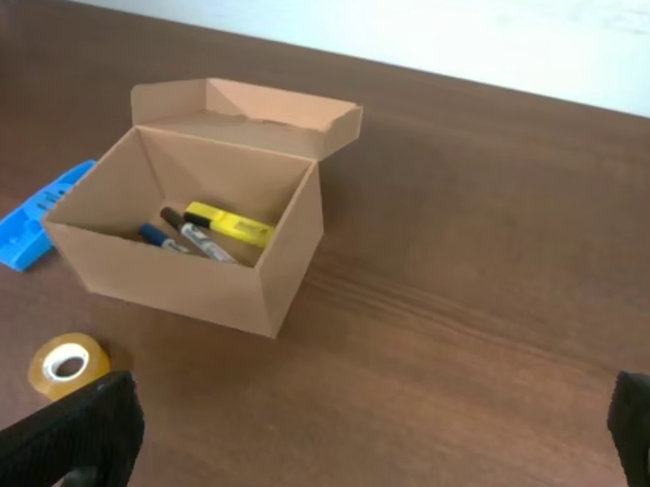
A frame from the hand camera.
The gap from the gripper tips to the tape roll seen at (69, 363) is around 17 inches.
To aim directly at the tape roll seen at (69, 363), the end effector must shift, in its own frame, down.
